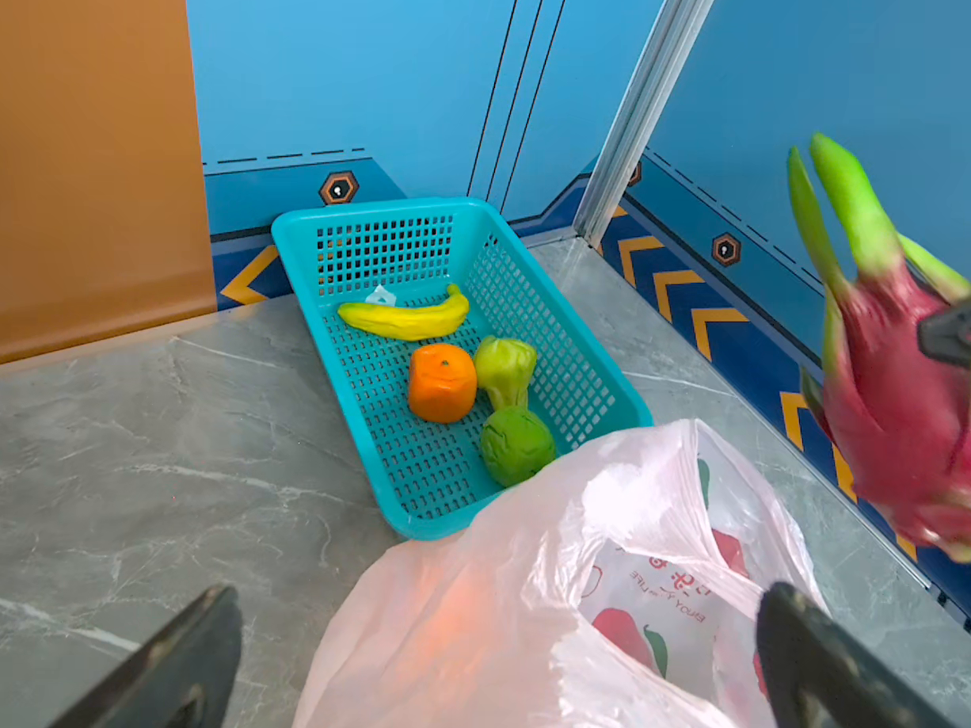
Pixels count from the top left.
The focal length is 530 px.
in the image, relative to the orange at column 443, row 371, is the magenta dragon fruit at column 939, row 434 left or right? right
Is the gripper opening of 0.1 m too narrow to fit around the orange at column 443, row 371? (Y/N) N
If the banana is the reference, is the plastic bag at column 469, row 688 closer to the camera or farther away? closer
Does the banana need to move down or up in the image so that it reaches the magenta dragon fruit at column 939, row 434? down
To get the magenta dragon fruit at column 939, row 434 over to the teal basket at column 416, row 246, would it have to move closer to the camera or farther from the camera? farther
Is the magenta dragon fruit at column 939, row 434 positioned nearer to the camera than the orange at column 443, row 371, or farther away from it? Answer with closer or farther. closer
In this photo, with respect to the banana, does the magenta dragon fruit at column 939, row 434 appear left or right? right
